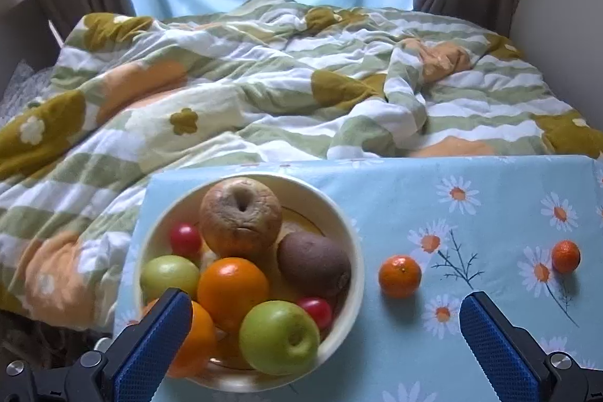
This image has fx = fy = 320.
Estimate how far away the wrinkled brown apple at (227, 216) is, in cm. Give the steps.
Actual span ≈ 6.9 cm
Opposite edges: (199, 210), (281, 228)
Span in pixels = √((281 - 199)² + (228 - 210)²) = 84 px
Distance = focal length × actual span / span in pixels = 320 × 6.9 / 84 = 26.3 cm
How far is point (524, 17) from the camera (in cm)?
100.1
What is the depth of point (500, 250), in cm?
29.7
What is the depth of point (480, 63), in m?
0.850
